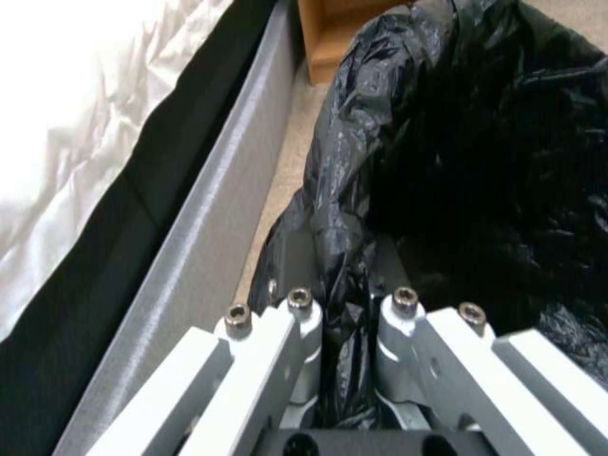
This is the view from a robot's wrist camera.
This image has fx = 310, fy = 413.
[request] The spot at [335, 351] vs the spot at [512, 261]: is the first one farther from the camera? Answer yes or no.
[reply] no
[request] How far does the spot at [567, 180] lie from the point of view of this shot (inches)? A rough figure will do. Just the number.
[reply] 7
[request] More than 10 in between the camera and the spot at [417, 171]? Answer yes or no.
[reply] no
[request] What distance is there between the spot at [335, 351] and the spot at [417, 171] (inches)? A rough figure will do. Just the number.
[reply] 4
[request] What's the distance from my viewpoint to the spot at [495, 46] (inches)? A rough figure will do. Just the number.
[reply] 6
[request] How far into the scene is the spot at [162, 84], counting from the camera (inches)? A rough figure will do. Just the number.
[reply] 16
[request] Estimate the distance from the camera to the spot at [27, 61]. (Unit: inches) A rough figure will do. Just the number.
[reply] 10
